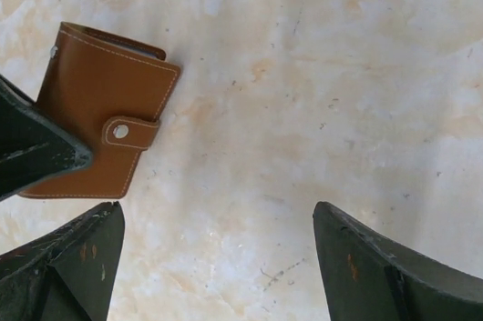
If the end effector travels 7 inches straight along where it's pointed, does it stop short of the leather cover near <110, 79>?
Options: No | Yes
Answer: No
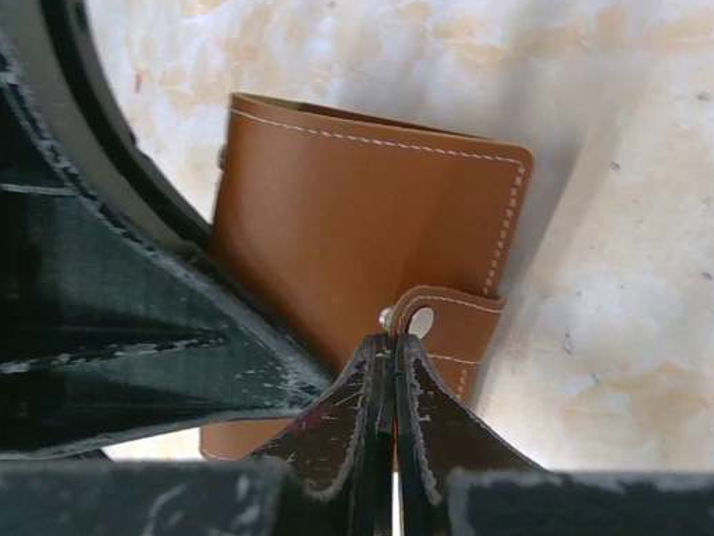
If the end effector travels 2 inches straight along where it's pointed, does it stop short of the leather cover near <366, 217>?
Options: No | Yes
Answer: No
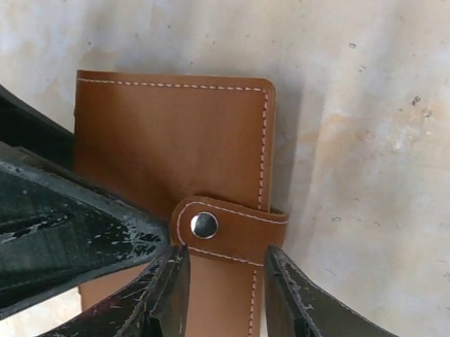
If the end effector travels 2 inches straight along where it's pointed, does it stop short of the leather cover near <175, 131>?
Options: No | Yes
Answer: No
